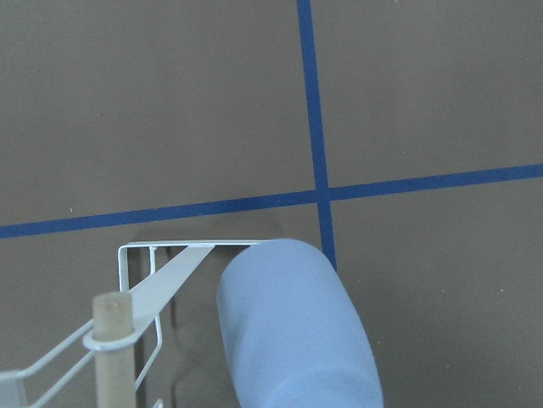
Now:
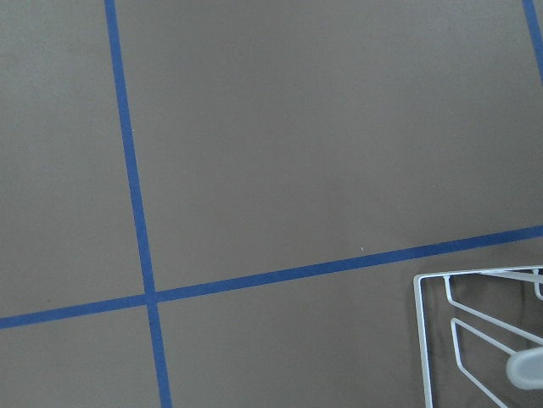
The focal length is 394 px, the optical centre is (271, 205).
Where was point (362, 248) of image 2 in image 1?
[72, 209]
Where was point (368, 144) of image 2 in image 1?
[83, 86]
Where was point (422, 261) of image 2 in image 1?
[137, 227]
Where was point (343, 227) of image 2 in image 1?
[52, 183]
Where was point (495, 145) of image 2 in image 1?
[230, 96]
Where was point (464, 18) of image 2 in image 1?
out of view
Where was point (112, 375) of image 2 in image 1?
out of view
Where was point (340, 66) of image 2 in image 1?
out of view
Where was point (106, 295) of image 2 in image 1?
out of view
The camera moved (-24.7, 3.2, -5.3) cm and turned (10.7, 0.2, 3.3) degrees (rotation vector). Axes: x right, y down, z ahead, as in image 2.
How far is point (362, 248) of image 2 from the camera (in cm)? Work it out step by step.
Match in image 1: (72, 209)
Lens distortion: small
Without the rotation = (72, 209) rotated by (-10.7, -0.2, -3.3) degrees = (69, 296)
Parallax in x = 69 - 362 = -293 px
Pixels from centre = 69 - 271 = -202 px
Depth = (focal length · move right - pixels from centre · move ahead) / parallax = (394 · (-24.7) - (-202) · (-5.3)) / (-293) = (-9731.8 - 1070.6) / (-293) = -10802.4 / (-293) = 36.9 cm
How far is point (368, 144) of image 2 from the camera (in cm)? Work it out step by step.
Match in image 1: (83, 86)
Lens distortion: small
Without the rotation = (83, 86) rotated by (-10.7, -0.2, -3.3) degrees = (84, 173)
Parallax in x = 84 - 368 = -284 px
Pixels from centre = 84 - 271 = -187 px
Depth = (focal length · move right - pixels from centre · move ahead) / parallax = (394 · (-24.7) - (-187) · (-5.3)) / (-284) = (-9731.8 - 991.1) / (-284) = -10722.9 / (-284) = 37.8 cm
